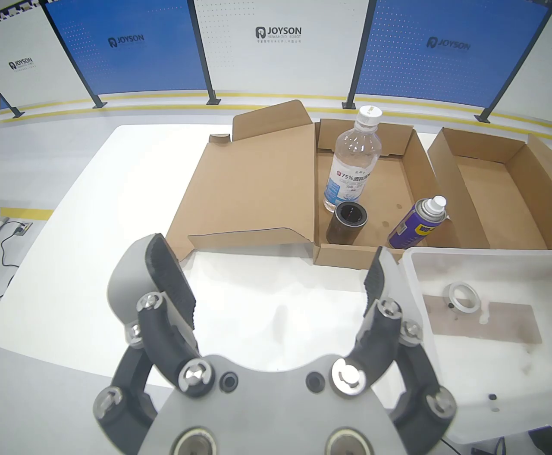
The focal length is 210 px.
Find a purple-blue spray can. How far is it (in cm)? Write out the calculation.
Location: (414, 225)
Endpoints: (407, 212), (427, 235)
Span in pixels = sqrt((427 - 407)^2 + (235 - 212)^2) = 30 px
True span: about 4.4 cm
Depth = focal length * true span / span in pixels = 210 * 4.4 / 30 = 30.8 cm
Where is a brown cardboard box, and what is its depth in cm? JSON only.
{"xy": [254, 182], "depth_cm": 40.2}
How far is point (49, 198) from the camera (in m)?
1.60
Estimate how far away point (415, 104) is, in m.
2.06
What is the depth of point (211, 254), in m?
0.36
